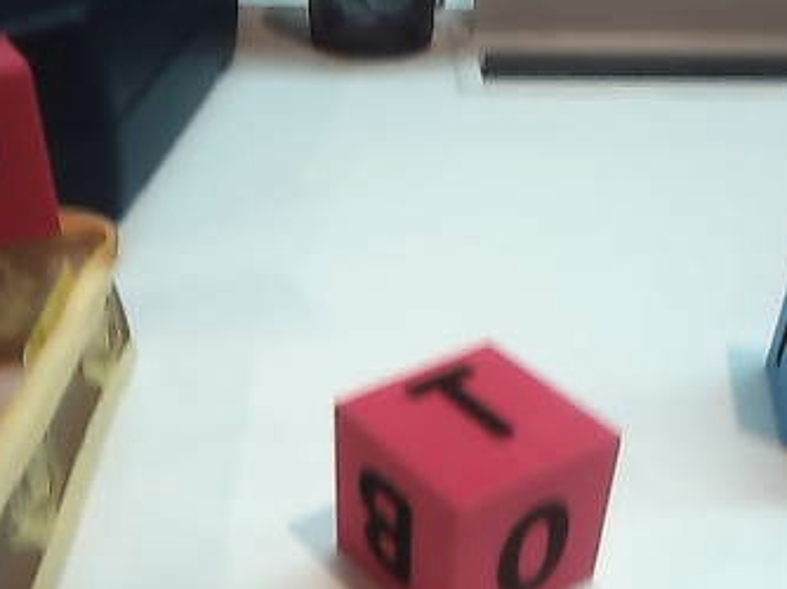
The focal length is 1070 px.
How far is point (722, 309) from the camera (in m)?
0.403
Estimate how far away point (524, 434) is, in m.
0.257
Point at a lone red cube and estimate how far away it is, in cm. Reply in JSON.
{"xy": [472, 498], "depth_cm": 23.8}
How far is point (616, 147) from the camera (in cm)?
52.6
